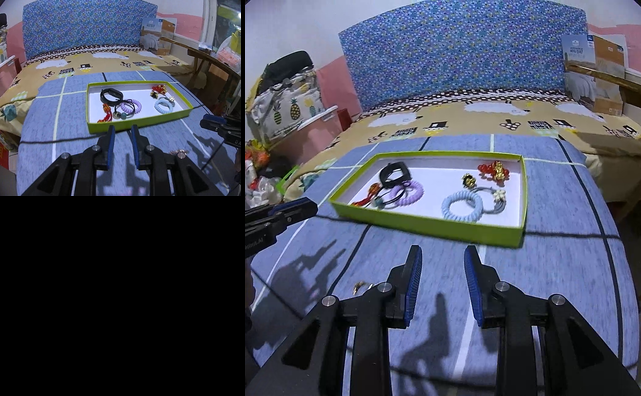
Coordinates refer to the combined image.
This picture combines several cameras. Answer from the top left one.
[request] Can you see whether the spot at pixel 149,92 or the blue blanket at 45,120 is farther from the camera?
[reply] The spot at pixel 149,92.
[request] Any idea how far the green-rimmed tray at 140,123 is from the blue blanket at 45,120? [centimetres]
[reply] Roughly 22.8 centimetres.
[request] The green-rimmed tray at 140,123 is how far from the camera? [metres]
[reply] Roughly 0.207 metres.
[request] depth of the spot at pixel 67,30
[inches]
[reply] Roughly 37.2 inches.
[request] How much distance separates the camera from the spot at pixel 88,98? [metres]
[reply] Roughly 0.272 metres.
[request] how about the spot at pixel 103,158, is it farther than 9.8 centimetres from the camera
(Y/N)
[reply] N.
